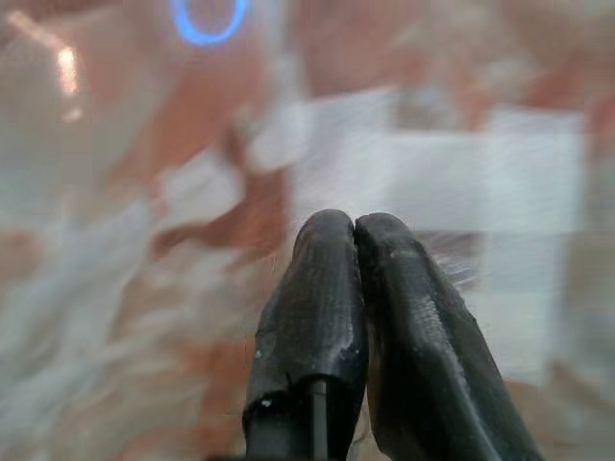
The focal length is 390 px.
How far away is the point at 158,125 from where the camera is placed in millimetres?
123

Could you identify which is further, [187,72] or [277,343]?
[187,72]

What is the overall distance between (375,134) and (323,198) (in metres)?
0.03

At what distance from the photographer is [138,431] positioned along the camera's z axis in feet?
0.47

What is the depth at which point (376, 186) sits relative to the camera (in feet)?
0.43

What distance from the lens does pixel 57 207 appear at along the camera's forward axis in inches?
4.94

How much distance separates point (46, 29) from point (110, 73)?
0.02 meters

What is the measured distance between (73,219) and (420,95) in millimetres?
121

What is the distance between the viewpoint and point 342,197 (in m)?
0.13

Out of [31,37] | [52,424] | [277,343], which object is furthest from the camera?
[52,424]

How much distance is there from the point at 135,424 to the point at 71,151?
3.92 inches

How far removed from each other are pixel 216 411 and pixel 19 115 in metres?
0.12

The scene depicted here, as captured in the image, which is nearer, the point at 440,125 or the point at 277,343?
the point at 277,343

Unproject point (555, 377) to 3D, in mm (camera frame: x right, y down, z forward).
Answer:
(99, 61, 151)

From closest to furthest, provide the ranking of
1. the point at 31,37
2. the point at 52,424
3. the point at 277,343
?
the point at 277,343 → the point at 31,37 → the point at 52,424

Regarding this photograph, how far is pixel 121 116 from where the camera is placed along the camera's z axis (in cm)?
12.2

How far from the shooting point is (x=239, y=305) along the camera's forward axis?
0.14 metres

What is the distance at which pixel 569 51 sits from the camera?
5.05 inches

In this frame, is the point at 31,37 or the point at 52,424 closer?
the point at 31,37

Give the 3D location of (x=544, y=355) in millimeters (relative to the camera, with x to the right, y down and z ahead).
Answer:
(92, 51, 148)

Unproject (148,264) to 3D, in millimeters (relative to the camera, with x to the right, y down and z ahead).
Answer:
(-54, 14, 131)

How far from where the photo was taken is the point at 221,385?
0.464 ft

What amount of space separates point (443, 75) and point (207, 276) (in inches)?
4.10
